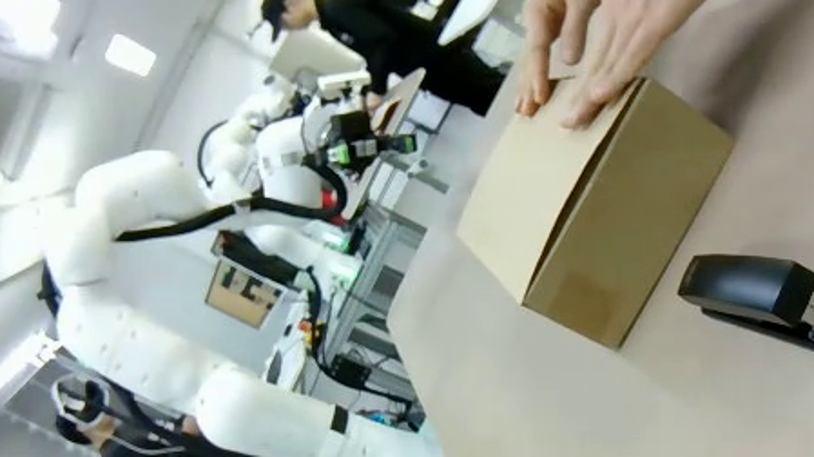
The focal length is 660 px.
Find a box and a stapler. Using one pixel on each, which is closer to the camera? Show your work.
Box: pixel (579, 216), depth ≈ 45.7 cm
Stapler: pixel (764, 294), depth ≈ 30.4 cm
Compare the depths: 30.4 < 45.7
Closer to the camera: stapler
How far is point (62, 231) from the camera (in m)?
0.808
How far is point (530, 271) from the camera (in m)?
0.463
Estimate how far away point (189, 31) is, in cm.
493.5
